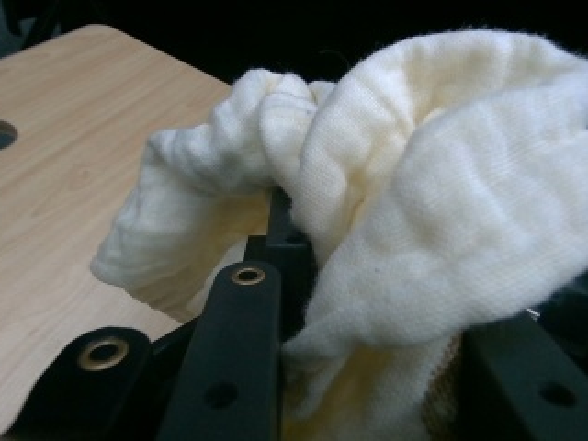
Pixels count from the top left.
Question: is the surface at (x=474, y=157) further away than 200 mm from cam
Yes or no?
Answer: No

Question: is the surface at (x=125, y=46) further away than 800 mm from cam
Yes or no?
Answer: No

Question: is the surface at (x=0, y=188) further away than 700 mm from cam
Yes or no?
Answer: No

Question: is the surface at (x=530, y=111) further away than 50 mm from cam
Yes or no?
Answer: Yes

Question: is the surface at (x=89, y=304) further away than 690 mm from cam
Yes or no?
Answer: No

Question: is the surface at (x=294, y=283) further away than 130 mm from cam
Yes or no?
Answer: No

